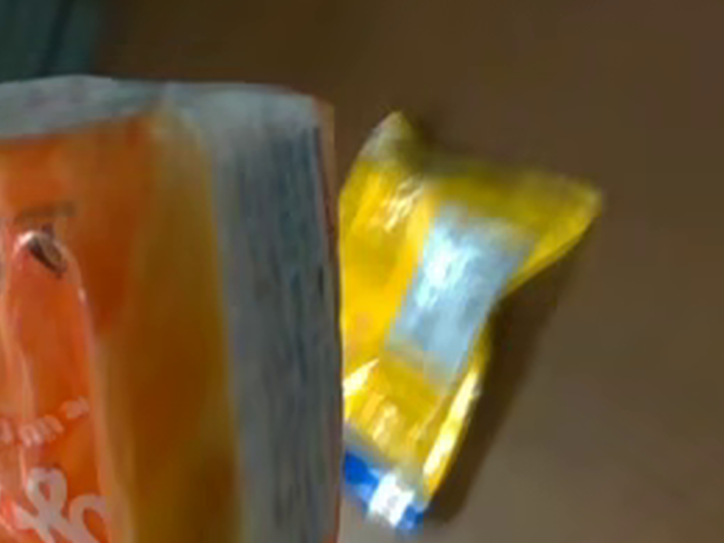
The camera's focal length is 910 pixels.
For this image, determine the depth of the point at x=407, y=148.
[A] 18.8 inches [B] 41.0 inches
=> [A]
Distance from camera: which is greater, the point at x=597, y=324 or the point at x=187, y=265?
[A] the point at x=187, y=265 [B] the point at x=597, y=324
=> [B]
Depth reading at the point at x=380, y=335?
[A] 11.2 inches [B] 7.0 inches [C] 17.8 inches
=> [C]
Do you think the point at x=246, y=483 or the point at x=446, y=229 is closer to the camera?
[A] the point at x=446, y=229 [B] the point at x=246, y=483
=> [B]
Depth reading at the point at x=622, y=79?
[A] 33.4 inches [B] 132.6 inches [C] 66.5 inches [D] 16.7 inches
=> [D]
